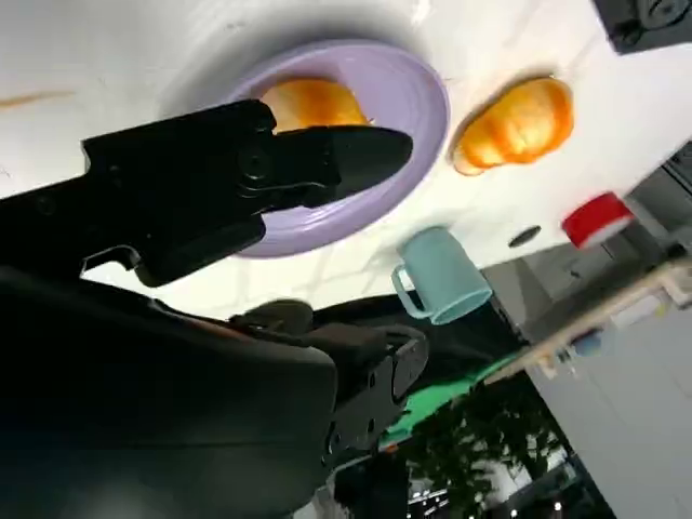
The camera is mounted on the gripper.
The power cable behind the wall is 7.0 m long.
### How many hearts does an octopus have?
Three hearts

### For the orange-striped bread at pixel <314, 104> and the purple plate at pixel <421, 120>, which is farther from the camera?
The purple plate

### what is distance of the teal mug at pixel <443, 275> to the camera
Report lengths in cm.
46.8 centimetres

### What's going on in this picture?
A black robotic gripper hovers over a white table holding a purple plate, bread-like rolls, a mug and a red roll of tape.

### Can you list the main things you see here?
Bread rolls, plate, mug, red tape, black gripper

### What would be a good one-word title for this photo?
Tabletop

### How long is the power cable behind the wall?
The power cable behind the wall is 7.0 m long.

